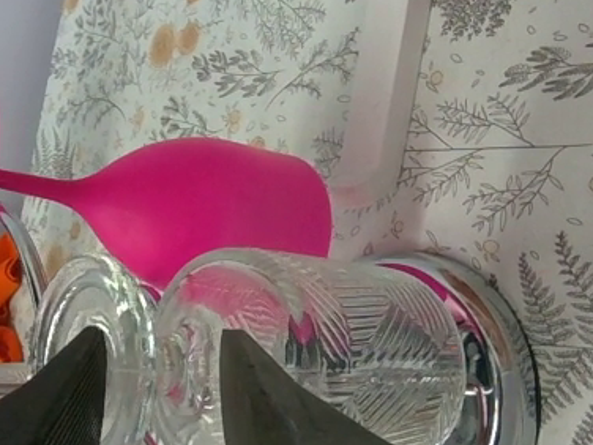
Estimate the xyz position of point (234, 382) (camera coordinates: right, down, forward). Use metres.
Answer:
(-0.011, 0.027, 0.114)

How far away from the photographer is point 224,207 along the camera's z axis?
298mm

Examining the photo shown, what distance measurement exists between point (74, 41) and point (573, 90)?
55.8 cm

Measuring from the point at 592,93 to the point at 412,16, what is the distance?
0.106 m

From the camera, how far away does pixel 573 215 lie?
33.3cm

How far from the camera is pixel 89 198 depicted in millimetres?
278

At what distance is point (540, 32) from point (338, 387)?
0.240 m

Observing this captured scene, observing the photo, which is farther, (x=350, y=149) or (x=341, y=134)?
(x=341, y=134)

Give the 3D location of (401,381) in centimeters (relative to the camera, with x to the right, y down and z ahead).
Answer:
(2.9, 4.5, 20.1)

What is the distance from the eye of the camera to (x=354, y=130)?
0.405 m

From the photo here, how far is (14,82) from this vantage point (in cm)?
79.4

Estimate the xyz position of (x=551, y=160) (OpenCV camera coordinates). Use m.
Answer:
(0.115, -0.028, 0.344)

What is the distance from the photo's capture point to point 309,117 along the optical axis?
459mm

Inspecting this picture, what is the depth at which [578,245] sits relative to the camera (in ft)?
1.080

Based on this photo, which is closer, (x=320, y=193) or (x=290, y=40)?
(x=320, y=193)

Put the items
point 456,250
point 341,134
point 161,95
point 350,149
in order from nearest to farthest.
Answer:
point 456,250, point 350,149, point 341,134, point 161,95

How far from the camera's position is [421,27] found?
15.74 inches

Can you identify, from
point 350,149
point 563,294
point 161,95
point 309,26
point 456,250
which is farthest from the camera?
point 161,95

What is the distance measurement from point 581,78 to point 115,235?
8.76 inches

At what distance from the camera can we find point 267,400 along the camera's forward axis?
97mm

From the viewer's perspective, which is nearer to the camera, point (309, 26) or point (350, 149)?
point (350, 149)

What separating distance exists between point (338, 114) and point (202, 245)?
18.1 centimetres

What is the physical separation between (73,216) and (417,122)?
0.412 metres
